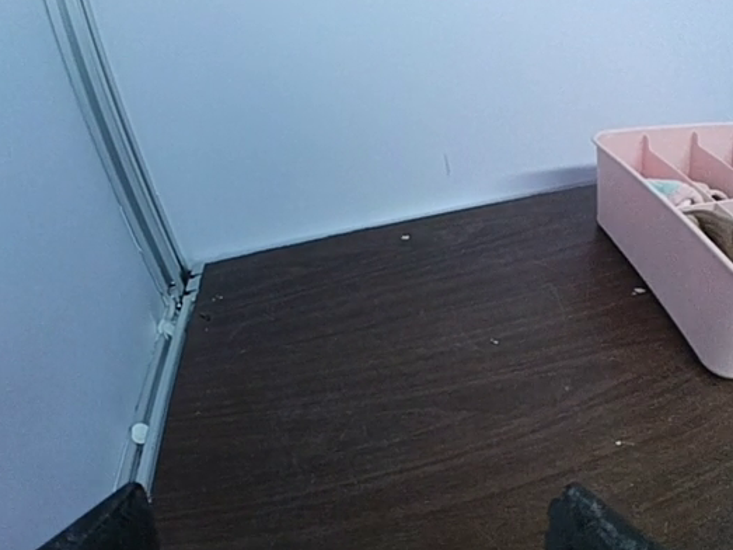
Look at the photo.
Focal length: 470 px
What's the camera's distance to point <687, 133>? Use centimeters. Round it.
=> About 37 cm.
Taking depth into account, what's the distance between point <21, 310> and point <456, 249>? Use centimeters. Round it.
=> Just about 34 cm.
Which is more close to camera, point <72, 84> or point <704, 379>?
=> Point <704, 379>, by the look of it.
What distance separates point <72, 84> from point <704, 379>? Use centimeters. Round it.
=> roughly 55 cm
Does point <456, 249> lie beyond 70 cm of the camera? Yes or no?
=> No
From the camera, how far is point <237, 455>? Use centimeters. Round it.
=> Depth: 27 cm.
